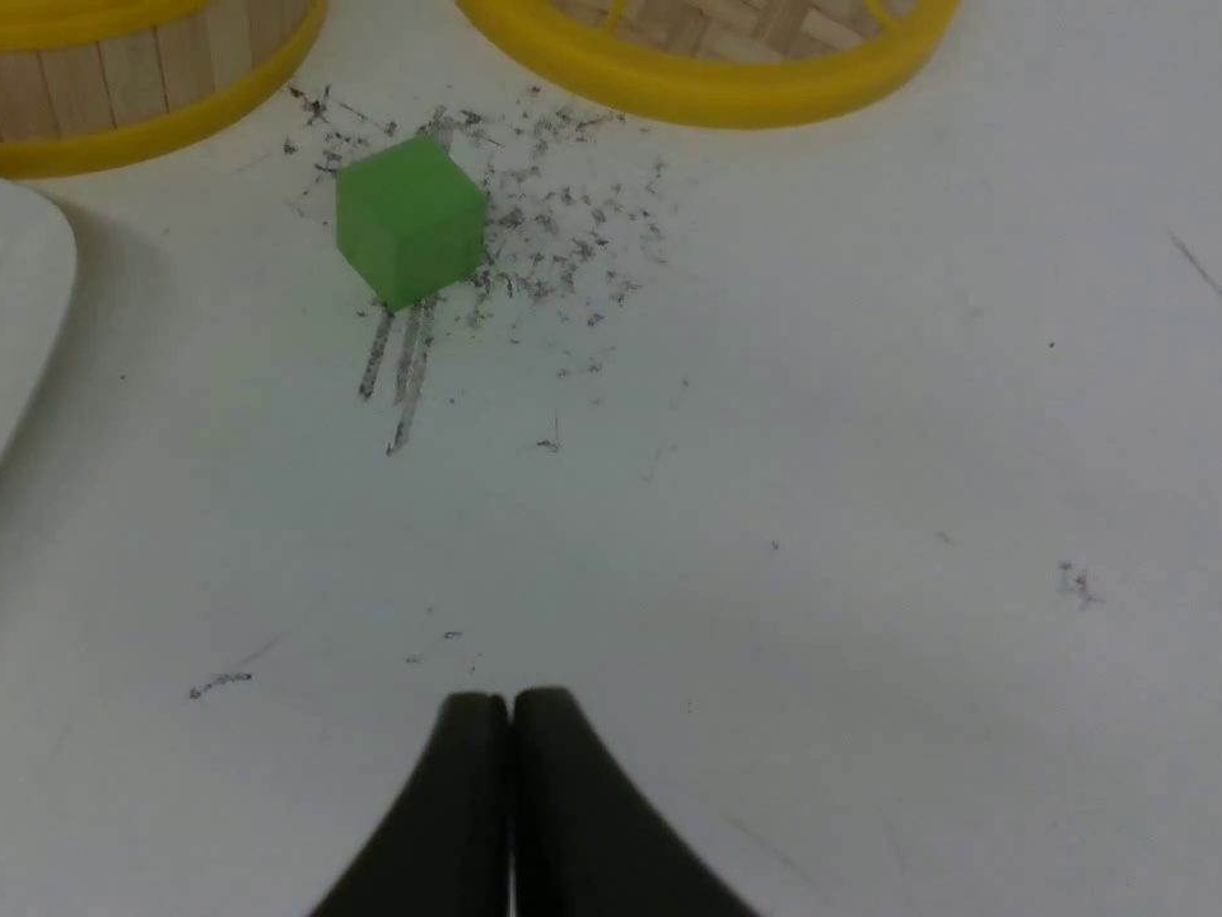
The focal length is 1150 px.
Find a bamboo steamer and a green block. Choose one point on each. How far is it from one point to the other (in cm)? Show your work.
Bamboo steamer: pixel (29, 87), depth ~ 35.6 cm
Green block: pixel (409, 199), depth ~ 34.9 cm
Gap across the image ~ 12.2 cm
Depth gap = 35.6 - 34.9 = 0.7 cm
Straight-line distance = sqrt(gap across the image**2 + depth gap**2) = sqrt(12.2**2 + 0.7**2) = 12.2 cm
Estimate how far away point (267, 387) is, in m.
0.350
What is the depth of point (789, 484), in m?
0.347
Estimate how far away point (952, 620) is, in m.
0.327
